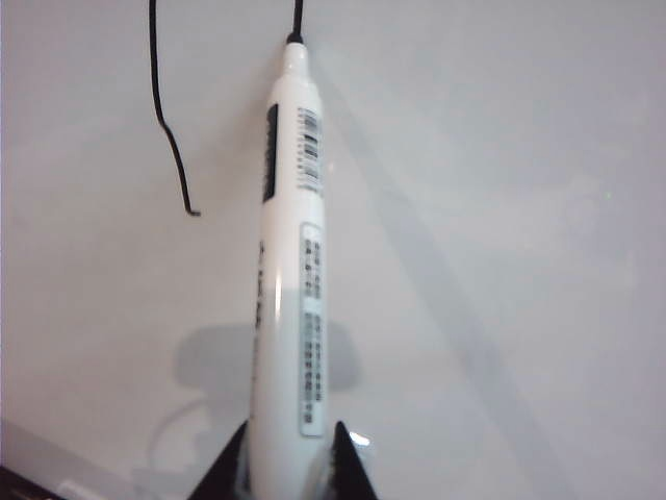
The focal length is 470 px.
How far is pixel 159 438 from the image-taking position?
0.338 meters

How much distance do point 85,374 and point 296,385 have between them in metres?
0.311

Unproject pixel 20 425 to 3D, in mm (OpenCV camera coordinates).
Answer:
(-247, 137, 366)

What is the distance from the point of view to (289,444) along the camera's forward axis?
3.46 inches

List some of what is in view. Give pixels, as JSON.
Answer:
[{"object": "whiteboard", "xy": [520, 156]}, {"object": "marker pen", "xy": [291, 271]}]

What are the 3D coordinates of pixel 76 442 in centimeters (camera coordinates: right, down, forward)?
(-19.5, 14.4, 35.3)

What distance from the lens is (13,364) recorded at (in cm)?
35.3

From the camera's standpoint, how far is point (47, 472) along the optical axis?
389 millimetres

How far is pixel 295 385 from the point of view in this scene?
0.311ft

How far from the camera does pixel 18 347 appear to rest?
1.153 ft

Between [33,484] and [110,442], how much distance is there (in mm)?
136

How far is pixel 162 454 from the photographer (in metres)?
0.338

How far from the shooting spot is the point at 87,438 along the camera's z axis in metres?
0.349
